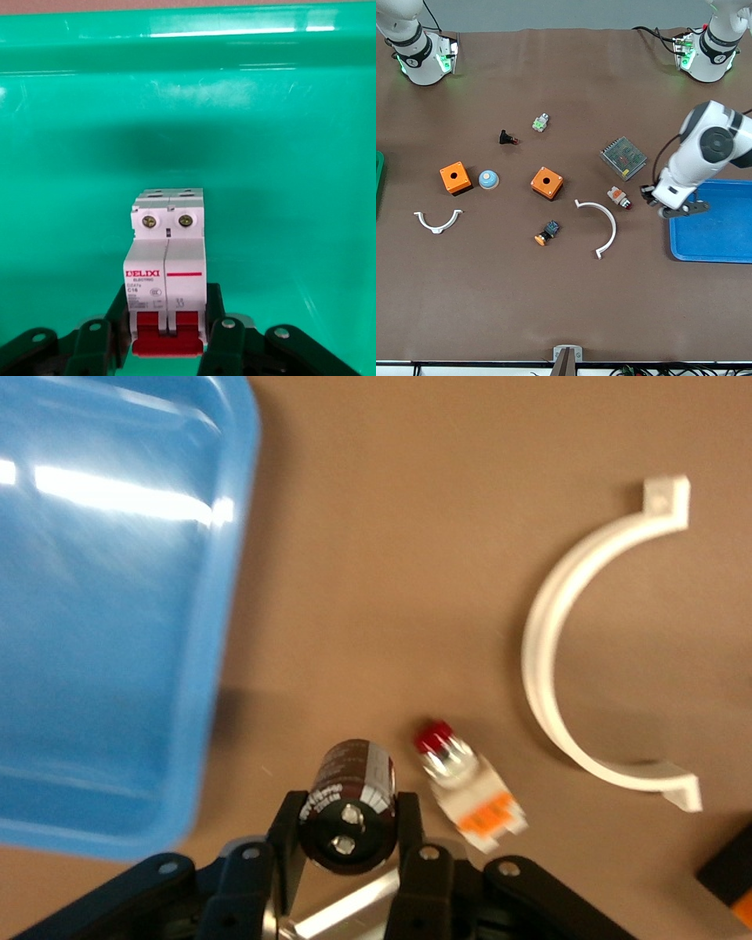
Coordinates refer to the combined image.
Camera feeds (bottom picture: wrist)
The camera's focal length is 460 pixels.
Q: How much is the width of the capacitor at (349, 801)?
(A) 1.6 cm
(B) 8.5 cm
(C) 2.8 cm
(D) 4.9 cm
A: (C) 2.8 cm
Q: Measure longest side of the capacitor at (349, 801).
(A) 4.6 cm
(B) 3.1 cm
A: (A) 4.6 cm
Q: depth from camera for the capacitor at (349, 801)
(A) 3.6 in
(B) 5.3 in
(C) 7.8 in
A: (B) 5.3 in
